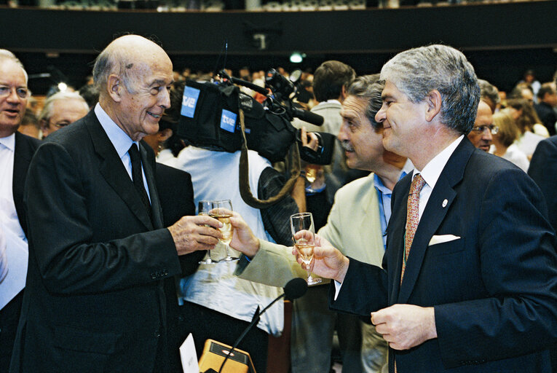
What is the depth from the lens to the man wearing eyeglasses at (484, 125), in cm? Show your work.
Opposite edges: (489, 105), (475, 147)
True span across the view ≈ 26.8 cm
Span in pixels = √((489 - 475)² + (147 - 105)²) = 44 px
Focal length ≈ 530 px
Depth = focal length × true span / span in pixels = 530 × 26.8 / 44 = 322.8 cm
